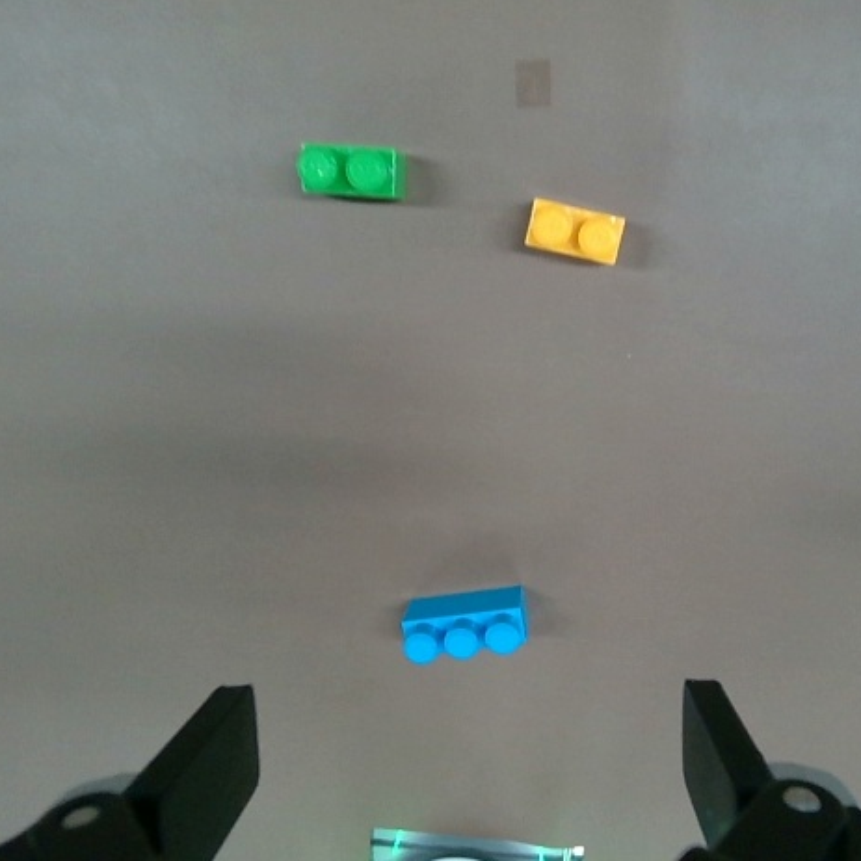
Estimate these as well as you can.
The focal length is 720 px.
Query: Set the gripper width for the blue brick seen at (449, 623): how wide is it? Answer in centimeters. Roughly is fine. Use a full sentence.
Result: The breadth of the blue brick seen at (449, 623) is about 5 centimeters.
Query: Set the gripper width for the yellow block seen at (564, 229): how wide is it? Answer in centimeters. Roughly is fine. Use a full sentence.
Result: The breadth of the yellow block seen at (564, 229) is about 3 centimeters.
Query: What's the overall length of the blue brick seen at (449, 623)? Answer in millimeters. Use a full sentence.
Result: The object referred to as the blue brick seen at (449, 623) is roughly 95 millimeters long.
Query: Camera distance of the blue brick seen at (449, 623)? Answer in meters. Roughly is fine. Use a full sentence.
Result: The blue brick seen at (449, 623) sits 0.56 meters from the camera.
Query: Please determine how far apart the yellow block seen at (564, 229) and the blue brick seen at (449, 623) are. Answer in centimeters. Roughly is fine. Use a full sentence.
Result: A string stretched from the yellow block seen at (564, 229) to the blue brick seen at (449, 623) would measure 31 centimeters.
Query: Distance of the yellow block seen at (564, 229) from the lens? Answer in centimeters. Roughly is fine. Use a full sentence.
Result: The yellow block seen at (564, 229) has a depth from the camera of 47 centimeters.
